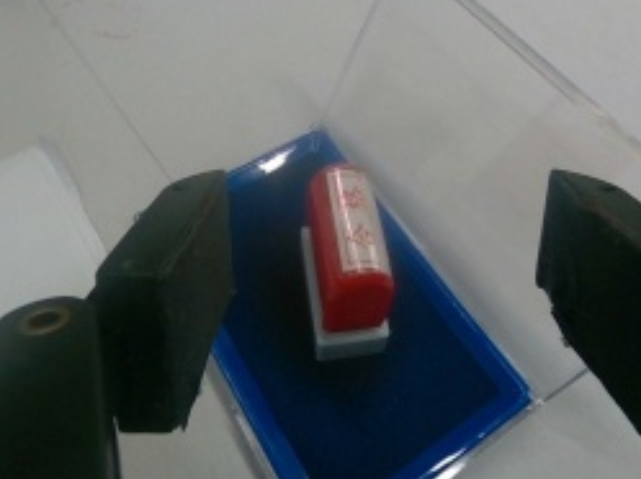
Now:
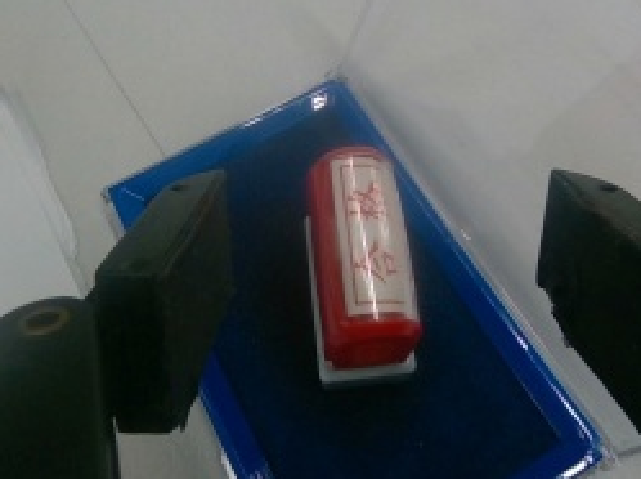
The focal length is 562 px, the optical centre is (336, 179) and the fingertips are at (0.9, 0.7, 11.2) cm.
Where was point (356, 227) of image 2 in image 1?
[346, 215]
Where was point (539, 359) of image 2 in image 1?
[481, 331]
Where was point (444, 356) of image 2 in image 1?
[410, 334]
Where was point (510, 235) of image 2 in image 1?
[460, 250]
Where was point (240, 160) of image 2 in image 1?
[242, 191]
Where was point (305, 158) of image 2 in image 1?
[298, 185]
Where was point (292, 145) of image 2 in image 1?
[286, 179]
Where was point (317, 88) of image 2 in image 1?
[303, 137]
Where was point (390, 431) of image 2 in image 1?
[370, 391]
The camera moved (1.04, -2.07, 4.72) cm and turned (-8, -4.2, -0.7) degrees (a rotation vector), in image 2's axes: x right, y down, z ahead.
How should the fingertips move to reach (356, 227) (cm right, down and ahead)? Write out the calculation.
Match in image 1: (346, 215)
Lens distortion: small
Corrected for the turn = (346, 215) rotated by (8, 4.2, 0.7) degrees = (387, 137)
Shift in y = 137 - 227 = -90 px
Pixels from centre = 137 - 179 = -42 px
Depth = (focal length * move down - pixels from centre * move ahead) / shift = (562 * (-2.07) - (-42) * 4.72) / (-90) = (-1163.34 - (-198.24)) / (-90) = -965.1 / (-90) = 10.7 cm
Right of the camera = (x - centre x) * depth / focal length = (356 - 336) * 10.7 / 562 = 0.4 cm
Down from the camera = (y - centre y) * depth / focal length = (227 - 179) * 10.7 / 562 = 0.9 cm
From the fingertips = (right, down, depth) - fingertips = (0.4, 0.9, 10.7) - (0.9, 0.7, 11.2) = (-0.5, 0.2, -0.5) cm
If I closed now, would that point be between the fingertips? yes
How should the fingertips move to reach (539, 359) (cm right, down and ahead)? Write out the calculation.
Match in image 1: (481, 331)
Lens distortion: small
Corrected for the turn = (481, 331) rotated by (8, 4.2, 0.7) degrees = (520, 254)
Shift in y = 254 - 359 = -105 px
Pixels from centre = 254 - 179 = 75 px
Depth = (focal length * move down - pixels from centre * move ahead) / shift = (562 * (-2.07) - 75 * 4.72) / (-105) = (-1163.34 - 354) / (-105) = -1517.34 / (-105) = 14.5 cm
Right of the camera = (x - centre x) * depth / focal length = (539 - 336) * 14.5 / 562 = 5.2 cm
Down from the camera = (y - centre y) * depth / focal length = (359 - 179) * 14.5 / 562 = 4.6 cm
From the fingertips = (right, down, depth) - fingertips = (5.2, 4.6, 14.5) - (0.9, 0.7, 11.2) = (4.3, 3.9, 3.3) cm
If I closed now, would that point be between the fingertips? no
